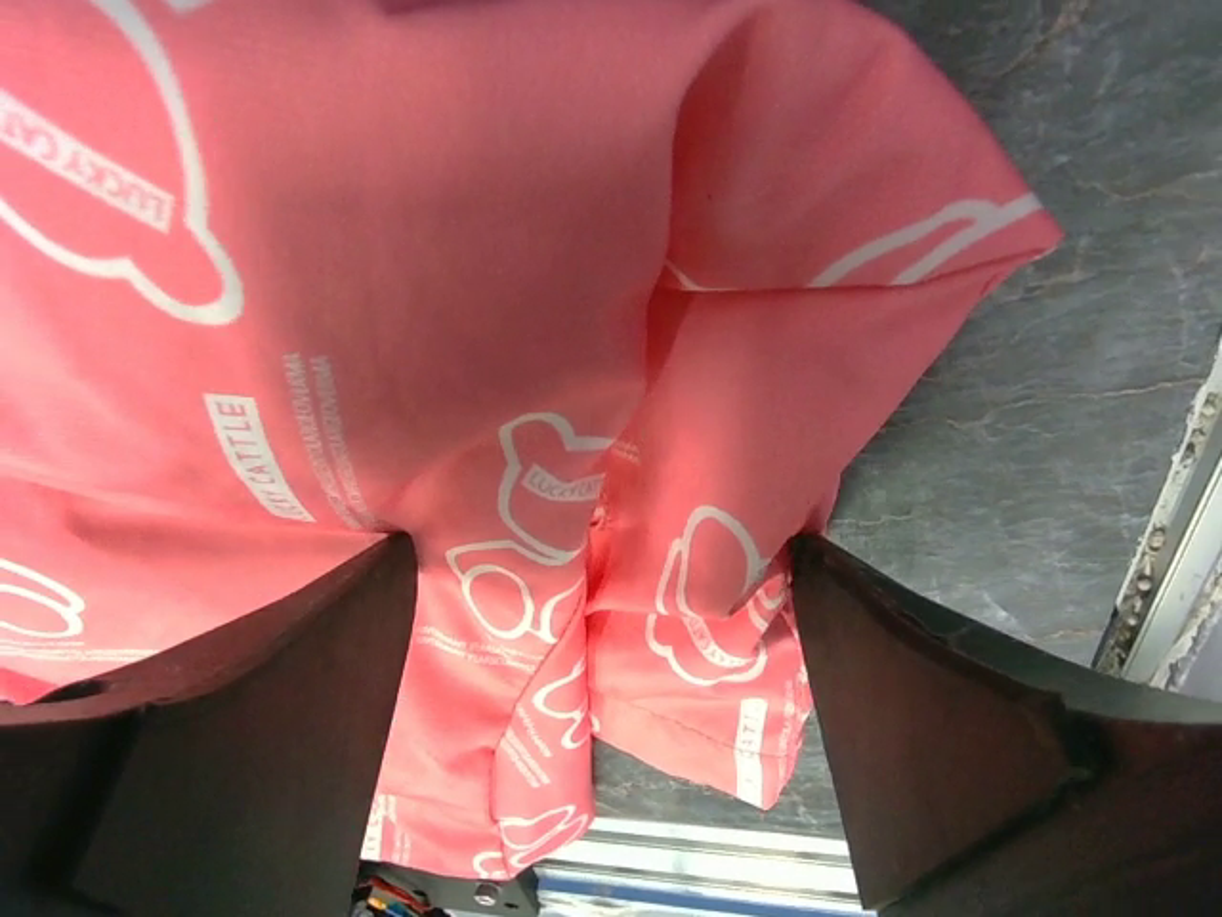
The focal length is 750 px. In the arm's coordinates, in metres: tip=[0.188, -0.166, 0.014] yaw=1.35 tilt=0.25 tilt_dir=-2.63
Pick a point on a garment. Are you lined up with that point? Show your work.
Garment: at (558, 291)
Going straight down, the gripper lands at: (601, 545)
Error right in the picture ≈ -0.003 m
Error up in the picture ≈ 0.064 m
Picture right, in the arm's axes = (cos(yaw), sin(yaw)) = (cos(1.35), sin(1.35)) = (0.219, 0.976)
Picture up, in the arm's axes = (-sin(yaw), cos(yaw)) = (-0.976, 0.219)
Move = error right · picture right + error up · picture up = -0.003 · (0.219, 0.976) + 0.064 · (-0.976, 0.219) = (-0.063, 0.011) m
New position = tip + move = (0.188, -0.166) + (-0.063, 0.011) = (0.125, -0.155) m
Length of the move = √((-0.063)² + 0.011²) = 0.064 m
Lined up (within 0.02 m)? 0.064 ≥ 0.02, so no
